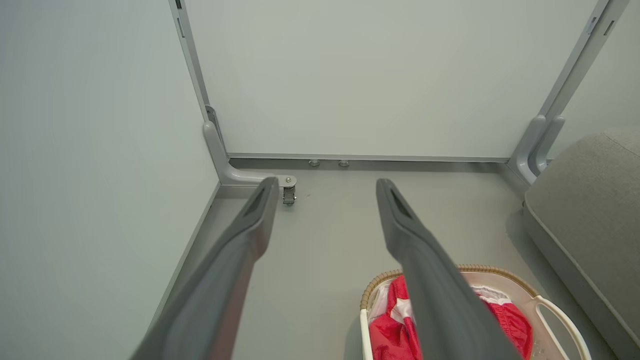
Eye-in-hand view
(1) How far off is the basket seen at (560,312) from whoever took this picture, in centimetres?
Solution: Maybe 32.1 centimetres.
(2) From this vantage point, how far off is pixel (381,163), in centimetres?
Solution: About 82.1 centimetres from the camera.
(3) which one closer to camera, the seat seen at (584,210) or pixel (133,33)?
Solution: Pixel (133,33) is closer.
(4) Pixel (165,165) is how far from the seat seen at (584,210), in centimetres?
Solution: roughly 72.9 centimetres
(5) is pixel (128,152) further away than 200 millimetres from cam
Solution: Yes.
